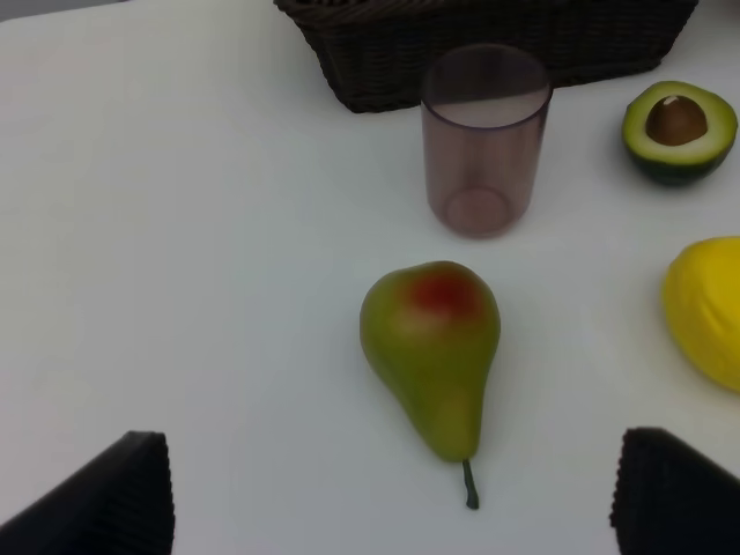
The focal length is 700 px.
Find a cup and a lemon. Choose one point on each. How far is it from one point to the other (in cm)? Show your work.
Cup: at (486, 139), depth ≈ 35.4 cm
Lemon: at (708, 305), depth ≈ 34.3 cm
Gap across the image ≈ 13.5 cm
Depth gap = 35.4 - 34.3 = 1.1 cm
Straight-line distance = sqrt(gap across the image^2 + depth gap^2) = sqrt(13.5^2 + 1.1^2) = 13.5 cm
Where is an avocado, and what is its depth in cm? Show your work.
Location: (679, 128)
Edges: (641, 93), (715, 167)
Apparent span = sqrt((715 - 641)^2 + (167 - 93)^2) = 105 px
Real span ≈ 6.5 cm
Distance from the camera = focal length * real span / apparent span = 700 * 6.5 / 105 = 43.3 cm
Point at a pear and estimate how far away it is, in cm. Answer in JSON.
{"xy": [430, 348], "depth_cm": 33.3}
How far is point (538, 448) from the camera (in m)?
0.356
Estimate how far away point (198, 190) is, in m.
0.469
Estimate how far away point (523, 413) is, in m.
0.367
